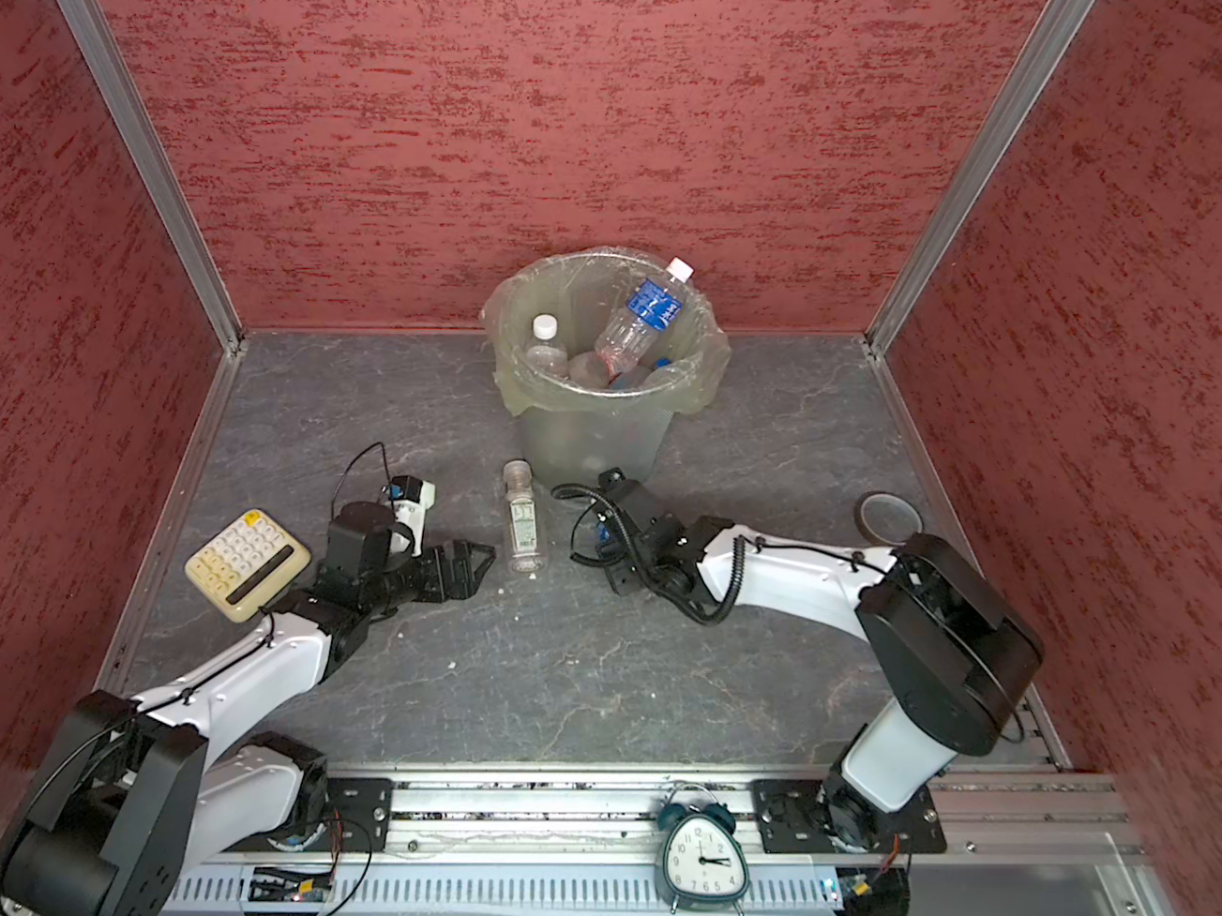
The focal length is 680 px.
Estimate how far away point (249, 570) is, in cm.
93.1
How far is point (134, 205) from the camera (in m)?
0.984
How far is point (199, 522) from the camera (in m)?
1.007
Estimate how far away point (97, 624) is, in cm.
91.2
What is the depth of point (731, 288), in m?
1.191
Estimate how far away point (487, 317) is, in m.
0.869
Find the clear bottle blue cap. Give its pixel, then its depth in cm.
(626, 383), 94.4 cm
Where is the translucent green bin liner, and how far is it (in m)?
(572, 333), 1.030 m
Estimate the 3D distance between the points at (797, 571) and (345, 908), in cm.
58.2
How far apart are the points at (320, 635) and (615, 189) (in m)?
0.748
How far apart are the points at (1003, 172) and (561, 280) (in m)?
0.645
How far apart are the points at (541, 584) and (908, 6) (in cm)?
86.9
